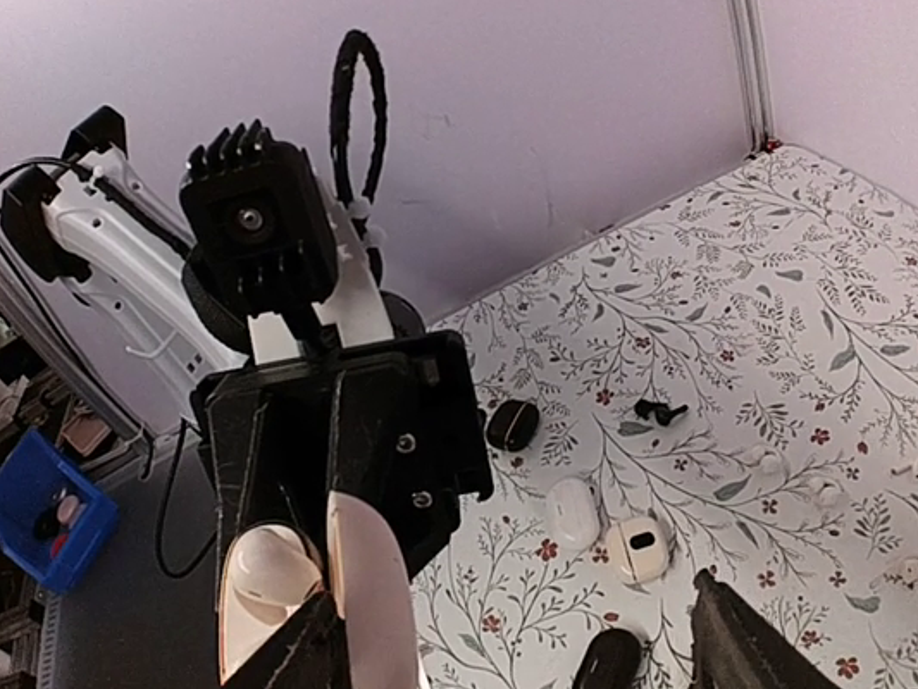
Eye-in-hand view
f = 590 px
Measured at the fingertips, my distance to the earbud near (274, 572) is 47 millimeters.
